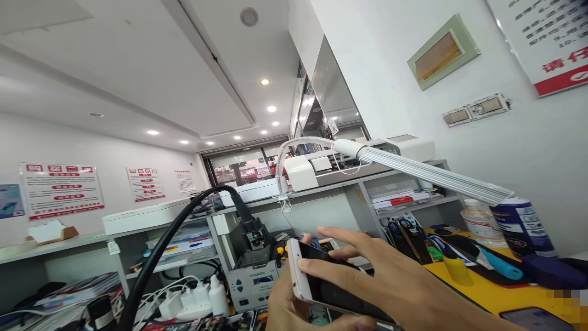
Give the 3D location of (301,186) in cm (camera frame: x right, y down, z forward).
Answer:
(3.3, 9.3, 49.2)

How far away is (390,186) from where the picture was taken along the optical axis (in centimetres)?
52.6

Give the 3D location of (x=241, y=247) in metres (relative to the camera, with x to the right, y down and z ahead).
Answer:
(-0.194, 0.418, 0.566)

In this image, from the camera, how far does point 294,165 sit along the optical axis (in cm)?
49.9

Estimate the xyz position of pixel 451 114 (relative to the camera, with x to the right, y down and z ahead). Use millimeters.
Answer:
(640, -268, 588)

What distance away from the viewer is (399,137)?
559mm

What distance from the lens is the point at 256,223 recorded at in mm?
475

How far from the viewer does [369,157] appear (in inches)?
9.67

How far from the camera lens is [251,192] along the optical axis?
49.0 cm

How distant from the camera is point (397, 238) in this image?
466 millimetres

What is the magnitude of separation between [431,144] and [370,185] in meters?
0.278

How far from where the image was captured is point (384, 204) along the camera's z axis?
504 mm

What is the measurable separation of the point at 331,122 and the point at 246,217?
40.93 inches

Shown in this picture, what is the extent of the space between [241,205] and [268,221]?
25.8 cm

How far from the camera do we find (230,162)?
244.61 inches
